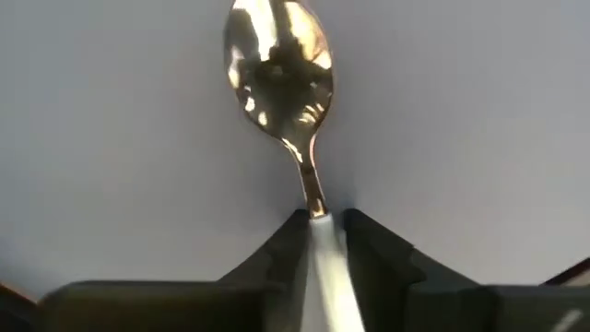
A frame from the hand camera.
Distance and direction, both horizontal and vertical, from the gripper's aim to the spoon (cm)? left 1.5 centimeters / up 5.7 centimeters
